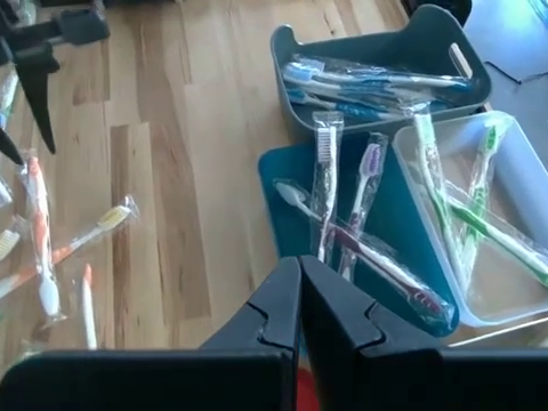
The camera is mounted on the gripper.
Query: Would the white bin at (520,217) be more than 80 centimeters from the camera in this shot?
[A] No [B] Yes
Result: [A] No
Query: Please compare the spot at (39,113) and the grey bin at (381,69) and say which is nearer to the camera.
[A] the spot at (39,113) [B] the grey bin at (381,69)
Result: [A] the spot at (39,113)
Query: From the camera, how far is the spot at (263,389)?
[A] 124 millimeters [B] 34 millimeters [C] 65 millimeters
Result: [B] 34 millimeters
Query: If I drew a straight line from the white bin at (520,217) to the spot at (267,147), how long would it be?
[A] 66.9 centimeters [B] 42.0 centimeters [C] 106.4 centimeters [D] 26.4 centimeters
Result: [D] 26.4 centimeters
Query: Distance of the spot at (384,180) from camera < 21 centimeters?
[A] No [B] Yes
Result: [A] No
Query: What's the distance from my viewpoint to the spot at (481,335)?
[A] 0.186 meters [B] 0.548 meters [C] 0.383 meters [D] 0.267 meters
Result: [D] 0.267 meters
